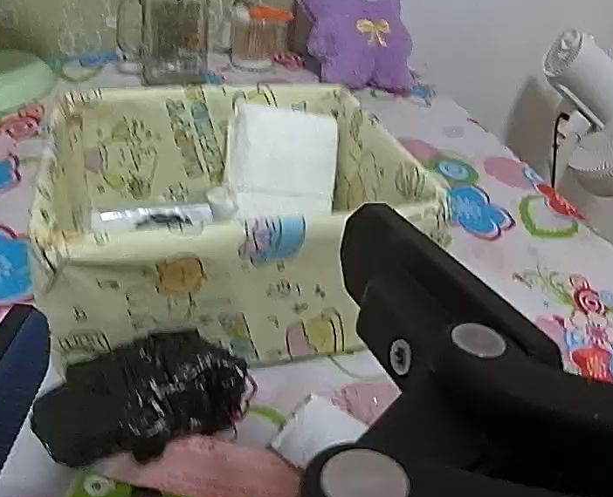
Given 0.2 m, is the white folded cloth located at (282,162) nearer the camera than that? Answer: No
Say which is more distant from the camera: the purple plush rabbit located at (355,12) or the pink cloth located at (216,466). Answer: The purple plush rabbit
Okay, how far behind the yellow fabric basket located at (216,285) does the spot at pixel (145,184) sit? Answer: 0.119 m
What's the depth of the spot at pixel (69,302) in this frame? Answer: 0.210 m
